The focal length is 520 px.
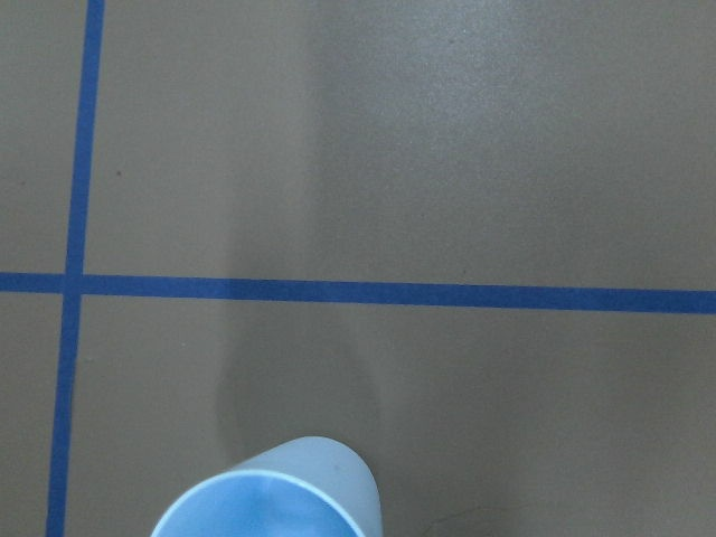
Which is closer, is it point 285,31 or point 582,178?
point 582,178

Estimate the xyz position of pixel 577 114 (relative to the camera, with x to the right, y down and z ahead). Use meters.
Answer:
(0.100, -0.069, 0.235)

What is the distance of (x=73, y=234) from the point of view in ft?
0.864

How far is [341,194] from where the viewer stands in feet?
0.809

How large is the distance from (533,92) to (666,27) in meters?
0.066

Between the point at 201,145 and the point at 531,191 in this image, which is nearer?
the point at 531,191

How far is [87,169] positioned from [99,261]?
0.048 meters

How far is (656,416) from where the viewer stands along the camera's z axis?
0.223 m

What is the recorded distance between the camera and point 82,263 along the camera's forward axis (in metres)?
0.262

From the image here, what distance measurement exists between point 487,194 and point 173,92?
16.4 cm

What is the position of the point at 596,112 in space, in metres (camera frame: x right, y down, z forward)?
(0.108, -0.070, 0.234)

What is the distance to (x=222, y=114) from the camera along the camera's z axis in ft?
0.844

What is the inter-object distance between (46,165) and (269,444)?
7.23 inches

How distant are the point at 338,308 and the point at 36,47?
0.701 feet

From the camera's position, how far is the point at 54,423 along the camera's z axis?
258 mm

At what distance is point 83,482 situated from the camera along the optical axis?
25.4 centimetres

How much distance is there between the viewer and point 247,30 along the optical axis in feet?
0.848

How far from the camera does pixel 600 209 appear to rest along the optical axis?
9.10 inches

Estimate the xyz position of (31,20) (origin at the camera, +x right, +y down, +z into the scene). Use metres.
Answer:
(-0.175, -0.132, 0.275)

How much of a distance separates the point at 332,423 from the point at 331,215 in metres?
0.098

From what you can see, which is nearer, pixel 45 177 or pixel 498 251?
pixel 498 251
